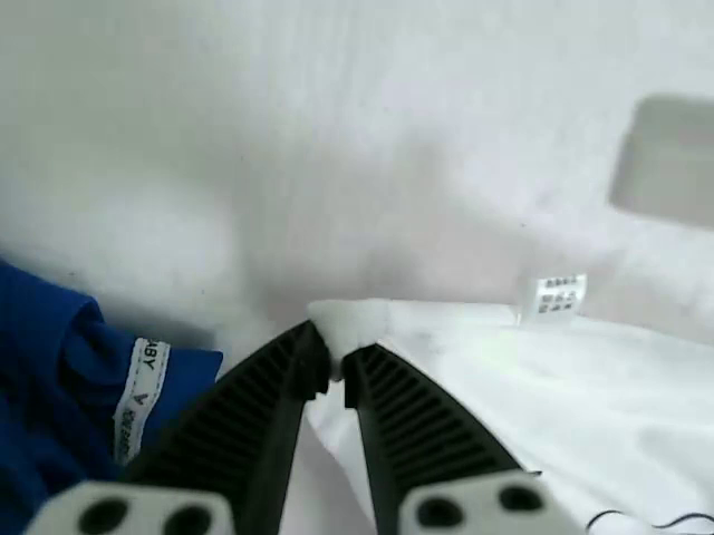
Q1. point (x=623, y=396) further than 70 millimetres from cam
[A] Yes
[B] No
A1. [A]

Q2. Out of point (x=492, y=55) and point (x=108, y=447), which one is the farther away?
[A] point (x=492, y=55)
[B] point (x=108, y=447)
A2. [B]

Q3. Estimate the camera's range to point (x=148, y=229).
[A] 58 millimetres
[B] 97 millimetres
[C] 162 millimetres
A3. [C]

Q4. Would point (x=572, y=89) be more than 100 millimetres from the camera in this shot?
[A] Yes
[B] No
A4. [A]

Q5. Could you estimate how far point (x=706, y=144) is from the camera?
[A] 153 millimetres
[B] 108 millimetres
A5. [A]

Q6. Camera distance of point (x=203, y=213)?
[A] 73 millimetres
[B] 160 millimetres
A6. [B]

